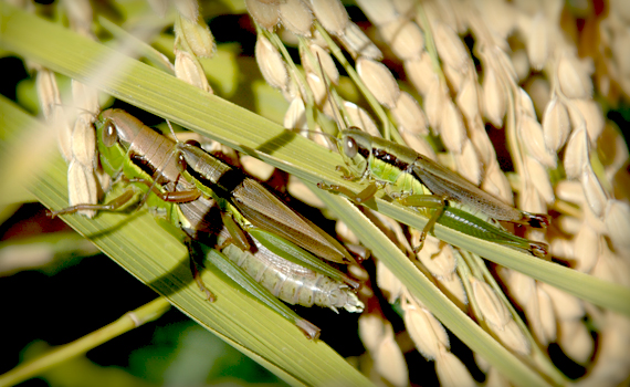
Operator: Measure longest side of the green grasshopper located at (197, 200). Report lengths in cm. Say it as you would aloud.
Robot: Four centimetres.
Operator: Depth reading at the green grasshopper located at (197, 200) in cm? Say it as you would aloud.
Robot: Six centimetres.
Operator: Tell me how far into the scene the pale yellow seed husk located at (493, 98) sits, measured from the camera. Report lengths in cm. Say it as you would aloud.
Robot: Five centimetres.
